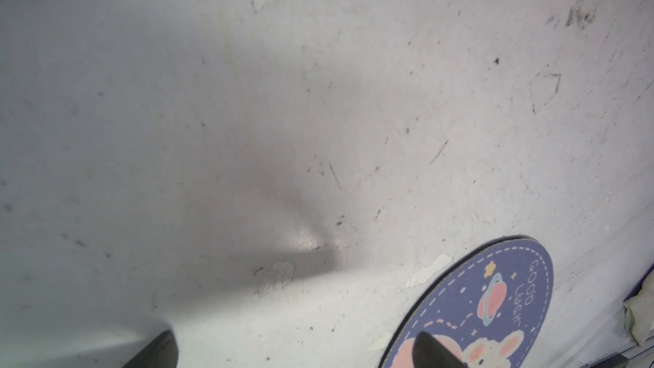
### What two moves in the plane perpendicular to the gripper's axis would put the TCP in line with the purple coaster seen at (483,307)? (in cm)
12.7 cm right and 4.8 cm down.

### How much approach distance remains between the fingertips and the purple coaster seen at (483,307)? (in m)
About 0.060 m.

